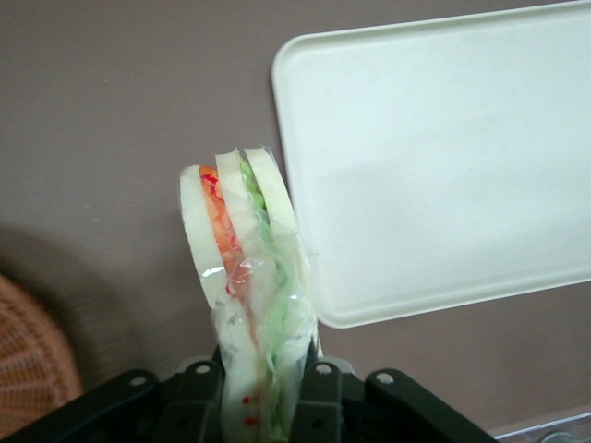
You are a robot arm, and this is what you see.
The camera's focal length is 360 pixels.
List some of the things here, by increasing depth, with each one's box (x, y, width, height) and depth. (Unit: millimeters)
1. brown wicker basket: [0, 275, 82, 162], 312 mm
2. white tray: [272, 2, 319, 326], 339 mm

